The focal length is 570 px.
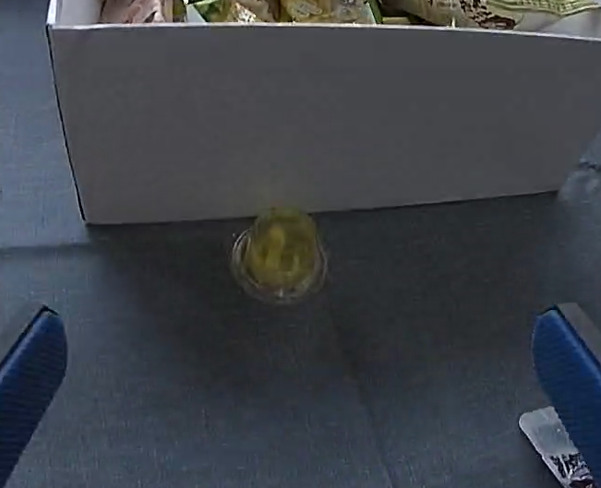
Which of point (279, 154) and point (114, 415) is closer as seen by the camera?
point (114, 415)

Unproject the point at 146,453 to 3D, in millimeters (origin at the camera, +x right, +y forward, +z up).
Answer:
(-63, 219, -89)

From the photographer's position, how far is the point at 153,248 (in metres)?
0.274

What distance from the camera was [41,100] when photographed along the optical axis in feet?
1.038

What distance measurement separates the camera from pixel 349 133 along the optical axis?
253 millimetres

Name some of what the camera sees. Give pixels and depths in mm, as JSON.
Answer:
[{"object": "white box", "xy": [341, 113], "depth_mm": 241}, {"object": "small yellow jelly cup", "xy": [279, 263], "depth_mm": 255}]

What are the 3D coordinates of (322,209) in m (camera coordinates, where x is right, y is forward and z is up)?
(0.012, 0.299, 0.018)

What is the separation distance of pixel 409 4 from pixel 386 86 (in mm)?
168

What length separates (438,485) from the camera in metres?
0.229

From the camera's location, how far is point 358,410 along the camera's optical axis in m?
0.245

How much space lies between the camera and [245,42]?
19.9cm

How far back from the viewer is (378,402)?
9.77 inches

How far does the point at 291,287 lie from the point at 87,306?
0.316 ft

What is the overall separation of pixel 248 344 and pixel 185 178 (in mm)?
81

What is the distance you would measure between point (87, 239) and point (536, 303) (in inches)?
9.31

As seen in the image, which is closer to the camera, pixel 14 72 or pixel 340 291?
pixel 340 291

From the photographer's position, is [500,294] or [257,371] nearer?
[257,371]

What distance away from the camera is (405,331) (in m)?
0.270
